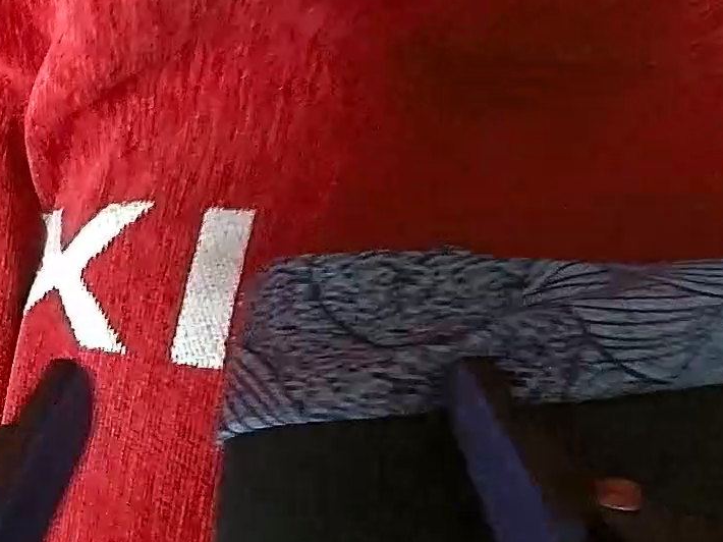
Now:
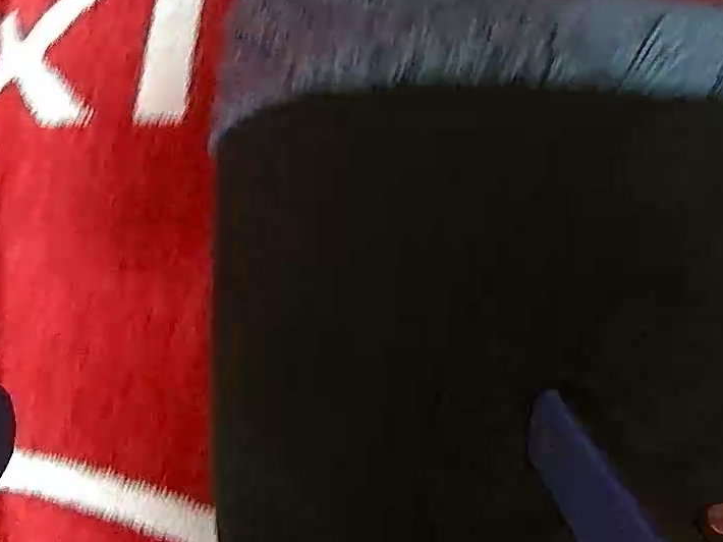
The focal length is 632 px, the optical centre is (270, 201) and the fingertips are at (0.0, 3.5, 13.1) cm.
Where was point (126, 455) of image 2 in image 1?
out of view
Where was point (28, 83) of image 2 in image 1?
[67, 297]
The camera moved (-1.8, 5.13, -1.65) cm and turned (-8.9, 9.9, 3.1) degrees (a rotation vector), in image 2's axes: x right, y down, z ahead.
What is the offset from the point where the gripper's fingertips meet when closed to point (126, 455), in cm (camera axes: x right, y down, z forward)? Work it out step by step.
Same point in image 1: out of view, so can't triangulate
Estimated depth ~ 18.3 cm
Right of the camera ~ -4.5 cm
Down from the camera ~ 8.0 cm
From the fingertips = (right, down, depth) - fingertips = (-4.5, 8.0, 18.3) - (0.0, 3.5, 13.1) = (-4.5, 4.5, 5.2) cm
Would the fingertips close on that exact spot? no
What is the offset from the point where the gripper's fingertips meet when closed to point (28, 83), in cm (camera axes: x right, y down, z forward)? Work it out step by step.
Same point in image 1: (67, 297)
Lens distortion: too large to triangulate
Estimated depth ~ 21.9 cm
Right of the camera ~ -9.0 cm
Down from the camera ~ -4.4 cm
From the fingertips = (right, down, depth) - fingertips = (-9.0, -4.4, 21.9) - (0.0, 3.5, 13.1) = (-9.0, -7.9, 8.8) cm
Would the fingertips close on that exact spot? no
